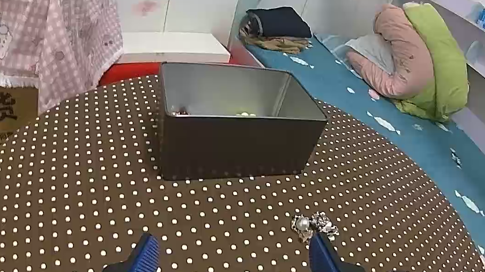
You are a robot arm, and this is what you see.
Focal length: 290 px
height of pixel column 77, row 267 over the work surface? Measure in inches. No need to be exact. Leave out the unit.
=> 0
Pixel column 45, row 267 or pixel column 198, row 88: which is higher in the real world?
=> pixel column 198, row 88
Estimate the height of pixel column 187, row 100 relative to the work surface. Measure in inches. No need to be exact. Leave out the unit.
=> 1
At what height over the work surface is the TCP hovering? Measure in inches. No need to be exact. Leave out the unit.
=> 3
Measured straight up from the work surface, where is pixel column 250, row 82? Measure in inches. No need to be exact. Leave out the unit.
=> 2
